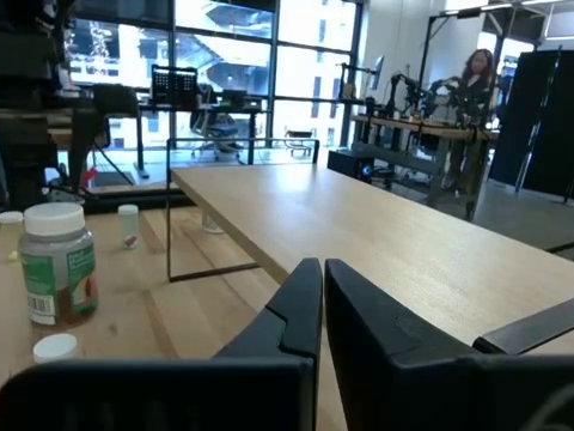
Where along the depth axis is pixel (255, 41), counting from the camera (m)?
It's 4.192m away.
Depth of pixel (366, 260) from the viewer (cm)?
About 24.1cm.
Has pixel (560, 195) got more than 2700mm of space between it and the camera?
Yes.
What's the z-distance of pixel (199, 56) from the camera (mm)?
Roughly 4011mm from the viewpoint.
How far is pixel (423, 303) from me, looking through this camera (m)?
Estimated at 0.196m.
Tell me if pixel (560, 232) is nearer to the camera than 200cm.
No.
